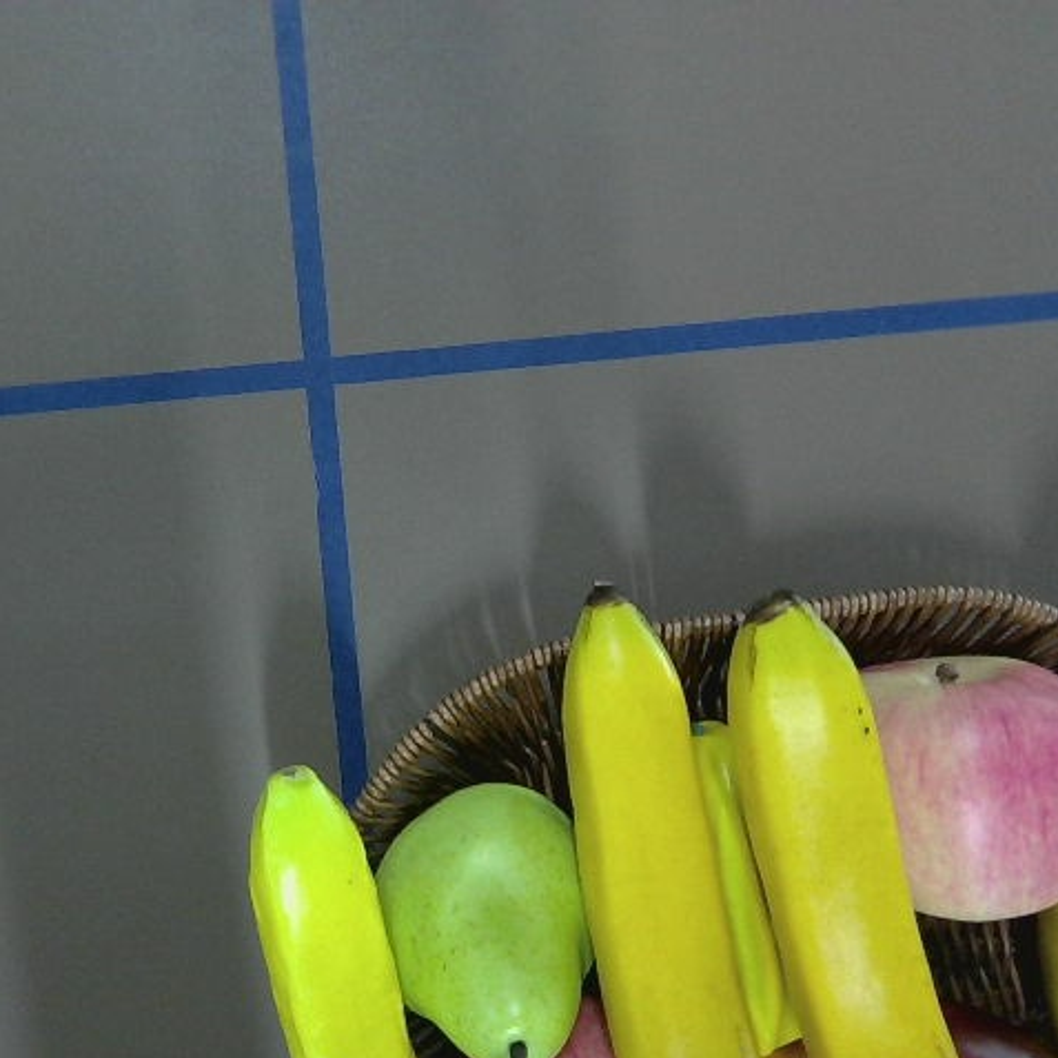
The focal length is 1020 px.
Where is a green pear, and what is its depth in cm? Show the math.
Position in the image: (484, 910)
Opposite edges: (390, 942), (583, 913)
Apparent size = √((583 - 390)² + (942 - 913)²) = 195 px
True size ≈ 5.7 cm
Distance = focal length × true size / apparent size = 1020 × 5.7 / 195 = 29.8 cm
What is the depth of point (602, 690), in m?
0.29
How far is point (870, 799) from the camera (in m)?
0.27
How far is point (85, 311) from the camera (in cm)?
36.6
